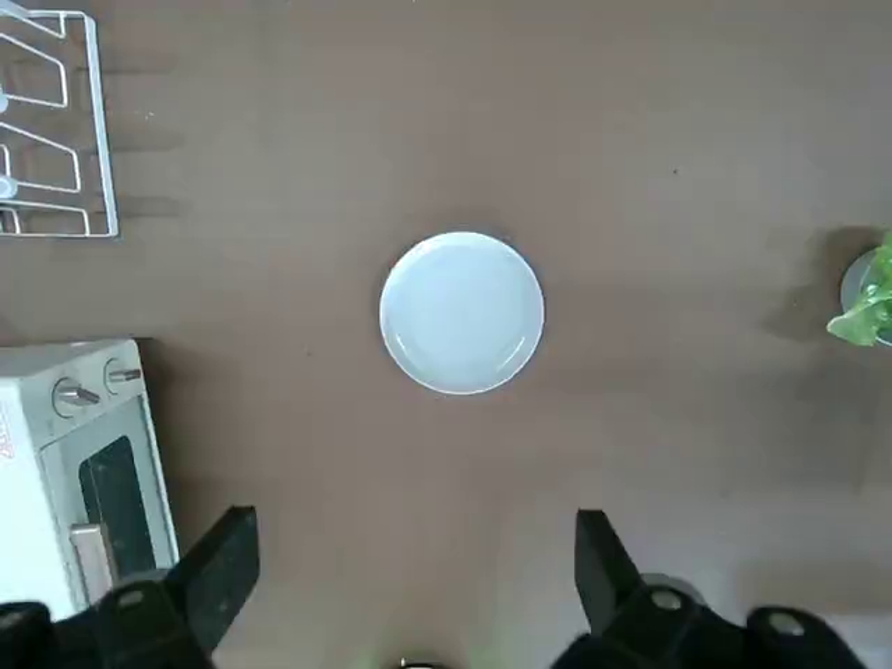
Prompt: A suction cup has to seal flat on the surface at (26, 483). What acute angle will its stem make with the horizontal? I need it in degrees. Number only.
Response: 88

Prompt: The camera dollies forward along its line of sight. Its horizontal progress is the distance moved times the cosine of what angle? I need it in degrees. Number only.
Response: 80

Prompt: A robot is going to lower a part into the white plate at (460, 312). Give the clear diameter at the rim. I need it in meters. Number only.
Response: 0.164

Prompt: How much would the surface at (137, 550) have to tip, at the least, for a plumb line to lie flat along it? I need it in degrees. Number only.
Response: 5

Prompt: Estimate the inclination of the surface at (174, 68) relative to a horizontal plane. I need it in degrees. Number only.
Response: 0

